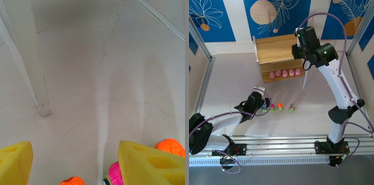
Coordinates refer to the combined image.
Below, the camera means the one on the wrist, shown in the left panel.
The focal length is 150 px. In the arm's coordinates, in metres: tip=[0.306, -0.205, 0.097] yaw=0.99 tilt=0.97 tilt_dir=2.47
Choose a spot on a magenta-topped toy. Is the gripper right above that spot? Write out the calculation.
Magenta-topped toy: at (115, 173)
Where the gripper would land: (66, 161)
Gap right in the image ≈ 0.041 m
Gap up in the image ≈ -0.014 m
Image right, in the arm's axes = (cos(yaw), sin(yaw)) = (cos(0.99), sin(0.99)) = (0.549, 0.836)
Image up, in the arm's axes = (-sin(yaw), cos(yaw)) = (-0.836, 0.549)
Move = gap right × image right + gap up × image up = 0.041 × (0.549, 0.836) + (-0.014) × (-0.836, 0.549) = (0.034, 0.027) m
Goal = tip + move = (0.306, -0.205) + (0.034, 0.027) = (0.340, -0.178) m
Distance to move = √(0.034² + 0.027²) = 0.043 m
Lined up (within 0.02 m)? 0.043 ≥ 0.02, so no
